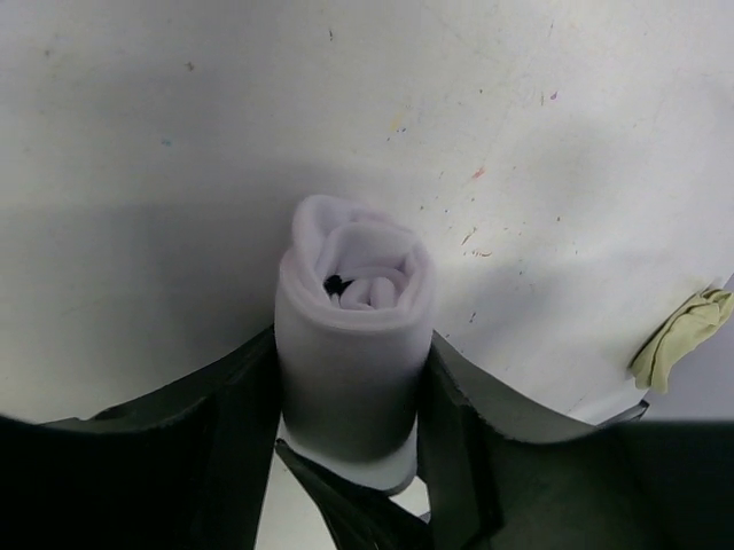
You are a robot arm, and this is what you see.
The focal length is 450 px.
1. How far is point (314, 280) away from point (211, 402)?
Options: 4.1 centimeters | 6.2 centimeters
4.1 centimeters
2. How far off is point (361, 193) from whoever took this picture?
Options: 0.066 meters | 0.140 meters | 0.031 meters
0.140 meters
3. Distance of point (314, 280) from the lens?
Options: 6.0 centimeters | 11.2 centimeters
11.2 centimeters
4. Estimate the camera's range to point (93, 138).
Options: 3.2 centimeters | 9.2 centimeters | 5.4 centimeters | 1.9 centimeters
9.2 centimeters
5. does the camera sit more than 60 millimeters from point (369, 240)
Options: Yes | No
Yes
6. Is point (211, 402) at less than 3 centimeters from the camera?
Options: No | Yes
No
